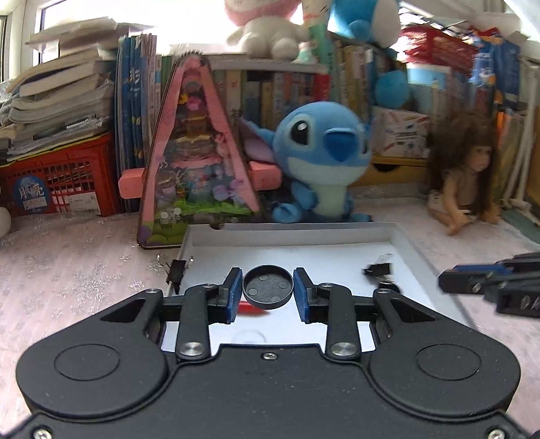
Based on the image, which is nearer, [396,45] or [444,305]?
[444,305]

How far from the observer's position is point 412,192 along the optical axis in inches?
19.24

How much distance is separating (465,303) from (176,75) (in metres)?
0.44

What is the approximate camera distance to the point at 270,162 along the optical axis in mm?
361

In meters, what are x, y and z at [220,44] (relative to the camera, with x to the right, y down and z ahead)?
(-0.097, -0.345, 0.420)

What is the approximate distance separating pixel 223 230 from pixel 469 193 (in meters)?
0.49

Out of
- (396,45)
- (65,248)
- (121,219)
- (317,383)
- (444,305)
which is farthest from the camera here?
(396,45)

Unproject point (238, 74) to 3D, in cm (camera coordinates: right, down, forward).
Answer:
(-5.2, -23.4, 36.9)

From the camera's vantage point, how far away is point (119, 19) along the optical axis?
27.0 centimetres

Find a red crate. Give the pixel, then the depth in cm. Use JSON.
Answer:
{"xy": [60, 181], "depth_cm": 32.8}

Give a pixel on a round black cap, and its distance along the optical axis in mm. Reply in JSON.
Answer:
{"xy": [268, 286], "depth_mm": 158}

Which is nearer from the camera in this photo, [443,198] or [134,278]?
[134,278]

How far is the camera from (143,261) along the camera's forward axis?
11.81 inches

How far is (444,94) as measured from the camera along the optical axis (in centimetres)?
42.9

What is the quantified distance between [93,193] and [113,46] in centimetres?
24.2

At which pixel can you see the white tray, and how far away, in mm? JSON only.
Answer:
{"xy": [292, 232], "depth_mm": 339}

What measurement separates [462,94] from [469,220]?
0.32 metres

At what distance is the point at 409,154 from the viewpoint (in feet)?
1.57

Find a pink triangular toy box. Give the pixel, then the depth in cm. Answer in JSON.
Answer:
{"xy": [199, 156], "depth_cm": 30.3}

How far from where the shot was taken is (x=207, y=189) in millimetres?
324

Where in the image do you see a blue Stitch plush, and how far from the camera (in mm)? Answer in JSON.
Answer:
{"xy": [323, 160], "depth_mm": 320}

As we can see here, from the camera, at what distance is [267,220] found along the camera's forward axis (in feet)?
1.16
